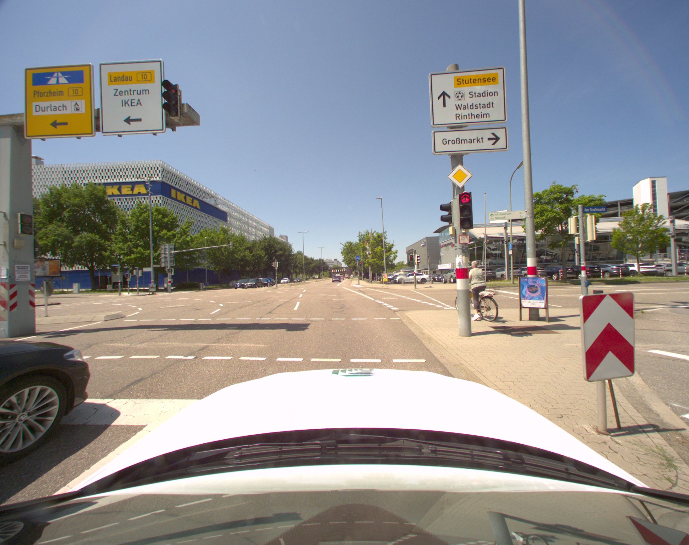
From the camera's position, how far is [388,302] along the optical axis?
505 inches

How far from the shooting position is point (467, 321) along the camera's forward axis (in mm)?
7430

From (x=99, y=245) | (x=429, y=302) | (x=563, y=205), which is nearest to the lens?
(x=429, y=302)

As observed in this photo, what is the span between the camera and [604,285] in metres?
17.4

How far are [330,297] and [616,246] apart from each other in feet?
95.4

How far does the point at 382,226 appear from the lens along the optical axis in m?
30.2

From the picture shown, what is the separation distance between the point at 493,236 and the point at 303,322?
41.3m

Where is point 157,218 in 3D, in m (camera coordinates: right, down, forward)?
(-33.82, -9.09, 45.36)

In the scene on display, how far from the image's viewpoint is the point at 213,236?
5262 cm

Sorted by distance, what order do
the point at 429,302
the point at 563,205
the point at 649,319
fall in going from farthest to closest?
the point at 563,205 → the point at 429,302 → the point at 649,319

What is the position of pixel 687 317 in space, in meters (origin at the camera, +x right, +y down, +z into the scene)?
(9.25, 1.25, 7.07)

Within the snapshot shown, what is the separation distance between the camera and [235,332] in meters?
6.76

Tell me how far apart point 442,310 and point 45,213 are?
64.0m

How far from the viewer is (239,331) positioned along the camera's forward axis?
6819 millimetres

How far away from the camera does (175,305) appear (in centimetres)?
1423

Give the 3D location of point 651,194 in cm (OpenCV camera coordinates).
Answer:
(8682, -2174, 7419)

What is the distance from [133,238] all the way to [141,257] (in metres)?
3.63

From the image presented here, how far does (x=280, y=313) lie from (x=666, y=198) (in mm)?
115676

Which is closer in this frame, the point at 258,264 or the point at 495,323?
the point at 495,323

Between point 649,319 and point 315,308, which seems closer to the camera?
point 649,319

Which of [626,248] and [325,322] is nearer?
[325,322]

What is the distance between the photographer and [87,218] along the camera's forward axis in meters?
43.8

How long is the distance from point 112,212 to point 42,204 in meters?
9.69
